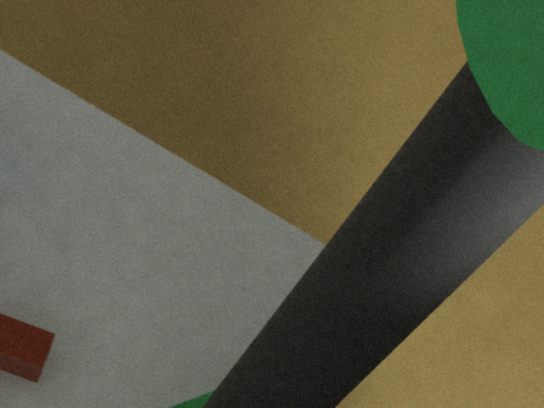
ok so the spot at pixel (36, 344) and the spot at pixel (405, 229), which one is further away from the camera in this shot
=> The spot at pixel (36, 344)
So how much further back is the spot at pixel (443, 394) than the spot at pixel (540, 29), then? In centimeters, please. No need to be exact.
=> About 168 cm
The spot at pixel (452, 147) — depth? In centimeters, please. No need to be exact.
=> About 62 cm
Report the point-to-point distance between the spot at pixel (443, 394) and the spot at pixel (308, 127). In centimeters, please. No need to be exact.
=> About 37 cm
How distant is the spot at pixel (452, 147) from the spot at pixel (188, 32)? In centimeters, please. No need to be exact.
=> About 173 cm
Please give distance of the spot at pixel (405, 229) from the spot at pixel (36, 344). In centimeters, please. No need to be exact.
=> About 55 cm
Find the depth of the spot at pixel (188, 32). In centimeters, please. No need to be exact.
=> About 233 cm
